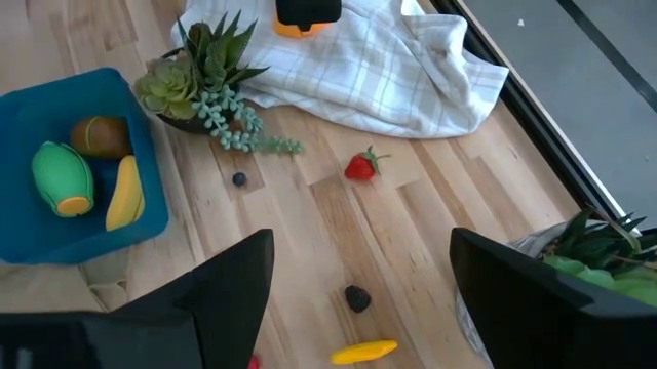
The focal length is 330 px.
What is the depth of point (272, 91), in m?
0.405
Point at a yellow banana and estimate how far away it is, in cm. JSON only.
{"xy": [126, 204], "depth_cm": 34.0}
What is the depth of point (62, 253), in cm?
30.4
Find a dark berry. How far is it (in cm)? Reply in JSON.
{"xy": [356, 296], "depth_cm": 33.2}
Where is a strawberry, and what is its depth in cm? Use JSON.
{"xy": [361, 169], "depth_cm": 37.0}
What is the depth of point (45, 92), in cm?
34.9
